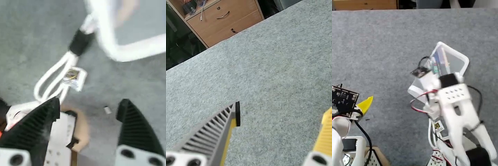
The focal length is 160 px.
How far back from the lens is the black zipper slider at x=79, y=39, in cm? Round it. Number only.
17

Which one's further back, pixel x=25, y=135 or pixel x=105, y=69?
pixel x=105, y=69

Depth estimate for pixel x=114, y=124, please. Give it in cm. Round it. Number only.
24

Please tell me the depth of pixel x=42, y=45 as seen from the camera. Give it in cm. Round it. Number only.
17

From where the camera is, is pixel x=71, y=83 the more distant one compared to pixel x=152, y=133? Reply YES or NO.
YES

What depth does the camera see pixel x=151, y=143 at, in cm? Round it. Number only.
9

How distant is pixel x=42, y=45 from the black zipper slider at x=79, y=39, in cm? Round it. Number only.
4

